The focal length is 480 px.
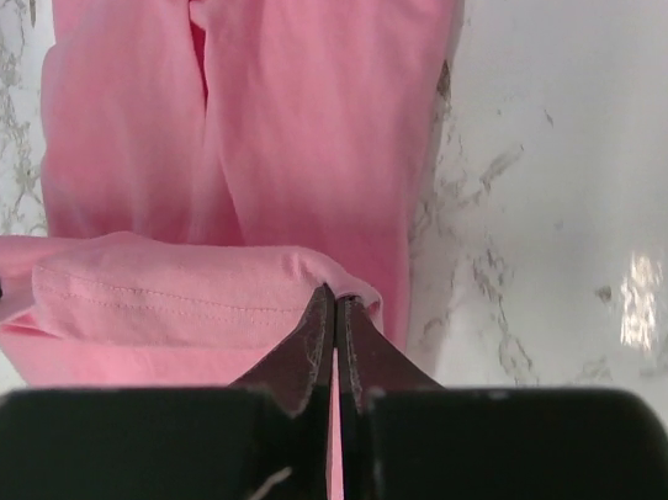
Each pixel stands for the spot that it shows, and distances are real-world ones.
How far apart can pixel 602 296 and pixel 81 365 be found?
216mm

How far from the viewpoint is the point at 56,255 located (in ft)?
0.582

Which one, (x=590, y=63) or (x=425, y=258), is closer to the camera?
(x=590, y=63)

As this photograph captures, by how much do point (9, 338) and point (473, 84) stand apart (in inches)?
9.07

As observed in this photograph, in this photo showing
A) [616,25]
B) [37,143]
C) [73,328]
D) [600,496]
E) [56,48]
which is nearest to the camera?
[600,496]

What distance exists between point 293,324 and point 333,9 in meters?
0.122

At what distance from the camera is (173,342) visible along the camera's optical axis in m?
0.170

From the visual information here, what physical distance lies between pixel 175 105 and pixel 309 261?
0.389ft

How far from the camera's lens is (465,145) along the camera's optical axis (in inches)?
6.96

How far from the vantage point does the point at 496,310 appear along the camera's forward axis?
180 millimetres

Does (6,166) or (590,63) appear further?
(6,166)

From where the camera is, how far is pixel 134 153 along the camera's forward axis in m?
0.229

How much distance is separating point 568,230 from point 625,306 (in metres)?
0.031

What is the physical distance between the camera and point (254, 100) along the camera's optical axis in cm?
20.5

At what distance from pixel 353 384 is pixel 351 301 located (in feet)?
0.179

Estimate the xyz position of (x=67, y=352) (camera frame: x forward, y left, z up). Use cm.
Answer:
(21.9, 12.0, -4.6)

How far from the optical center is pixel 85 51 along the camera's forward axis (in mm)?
226

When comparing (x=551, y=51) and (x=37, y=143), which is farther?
(x=37, y=143)

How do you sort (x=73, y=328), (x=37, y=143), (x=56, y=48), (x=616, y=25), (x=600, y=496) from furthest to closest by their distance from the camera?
1. (x=37, y=143)
2. (x=56, y=48)
3. (x=73, y=328)
4. (x=616, y=25)
5. (x=600, y=496)

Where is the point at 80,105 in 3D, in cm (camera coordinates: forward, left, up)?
(23.1, 12.2, 7.0)

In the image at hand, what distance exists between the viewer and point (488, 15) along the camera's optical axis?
0.166 metres

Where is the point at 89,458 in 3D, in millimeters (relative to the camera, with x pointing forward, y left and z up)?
(32, 16, -14)

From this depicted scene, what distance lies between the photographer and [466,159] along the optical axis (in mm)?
177
